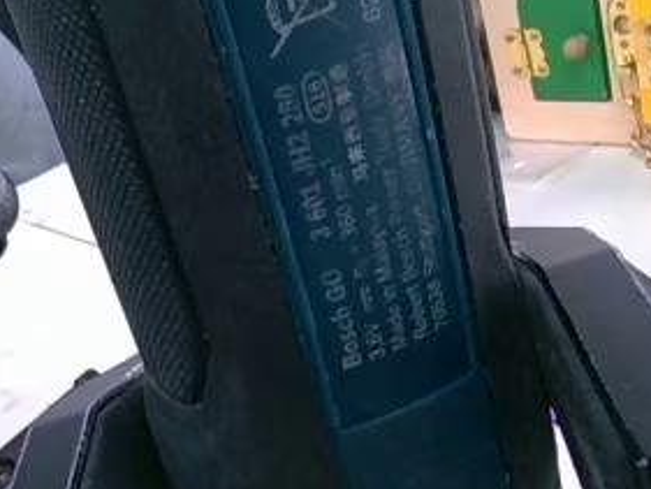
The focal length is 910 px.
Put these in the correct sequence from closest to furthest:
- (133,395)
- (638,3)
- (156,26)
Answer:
(156,26), (133,395), (638,3)

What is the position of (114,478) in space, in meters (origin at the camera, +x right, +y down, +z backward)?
(-0.018, 0.020, -0.074)

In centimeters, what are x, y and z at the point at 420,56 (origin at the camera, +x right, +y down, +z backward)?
(0.6, -1.3, -6.4)

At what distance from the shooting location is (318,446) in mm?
69

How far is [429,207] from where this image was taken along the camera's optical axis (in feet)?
0.220

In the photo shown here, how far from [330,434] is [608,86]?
396 millimetres

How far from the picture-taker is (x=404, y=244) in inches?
2.63

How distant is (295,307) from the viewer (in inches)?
2.55

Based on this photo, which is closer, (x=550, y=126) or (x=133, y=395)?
(x=133, y=395)

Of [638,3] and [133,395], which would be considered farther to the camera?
[638,3]

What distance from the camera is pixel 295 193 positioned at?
0.063m

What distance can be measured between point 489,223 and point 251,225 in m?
0.020

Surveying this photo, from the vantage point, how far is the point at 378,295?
0.067m

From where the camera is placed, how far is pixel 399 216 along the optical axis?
0.217 ft

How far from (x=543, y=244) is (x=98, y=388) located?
1.68 inches

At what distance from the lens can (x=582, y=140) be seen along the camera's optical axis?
454 millimetres

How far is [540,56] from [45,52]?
41.5 centimetres

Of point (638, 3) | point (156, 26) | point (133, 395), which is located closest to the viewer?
point (156, 26)

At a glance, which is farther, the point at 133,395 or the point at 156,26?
the point at 133,395

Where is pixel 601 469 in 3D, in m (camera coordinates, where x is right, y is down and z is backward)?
(0.019, 0.015, -0.062)

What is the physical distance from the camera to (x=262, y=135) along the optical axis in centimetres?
6.1
